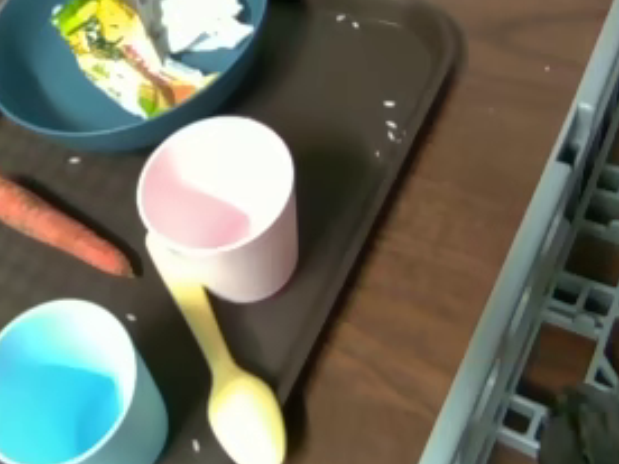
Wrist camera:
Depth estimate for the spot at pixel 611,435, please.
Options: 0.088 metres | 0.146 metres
0.088 metres
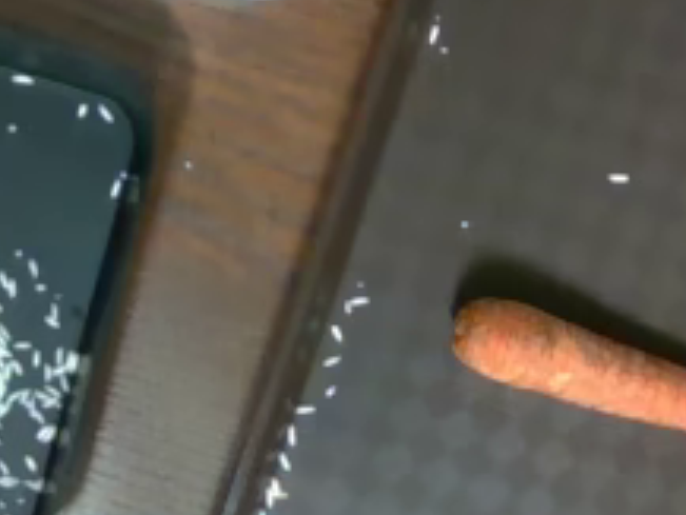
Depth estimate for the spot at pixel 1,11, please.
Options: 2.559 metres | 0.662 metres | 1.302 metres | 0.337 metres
0.337 metres
